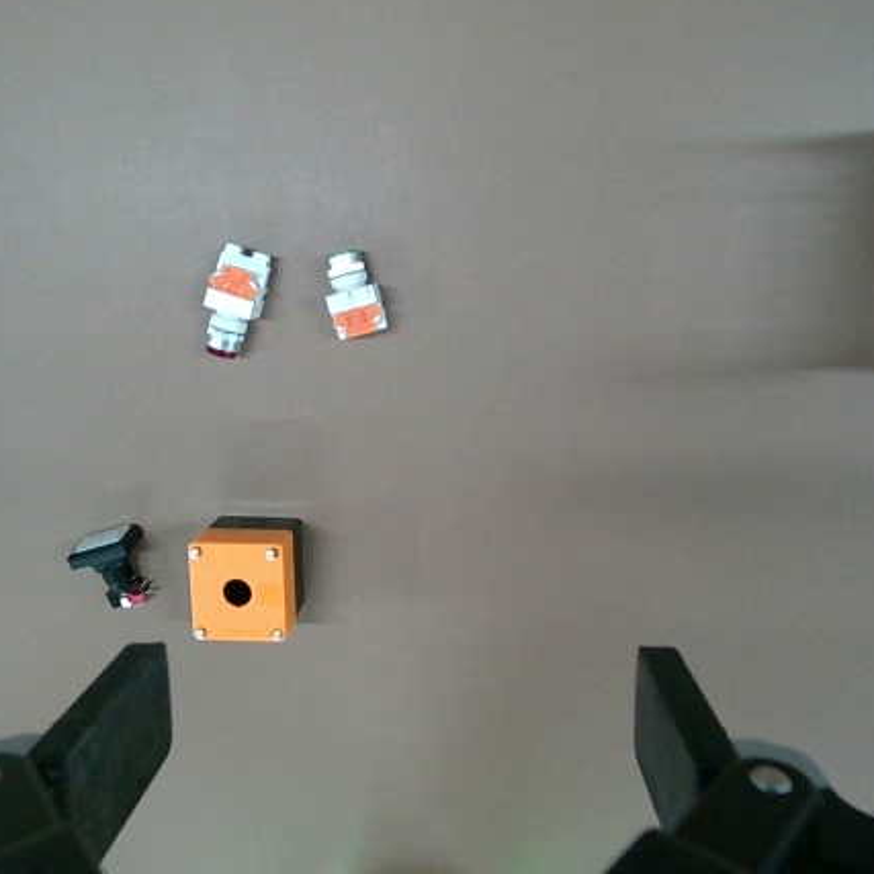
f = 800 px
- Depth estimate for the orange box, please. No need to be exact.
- 0.59 m.
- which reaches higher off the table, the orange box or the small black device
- The orange box.
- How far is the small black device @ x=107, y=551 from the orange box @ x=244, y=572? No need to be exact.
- 0.12 m.
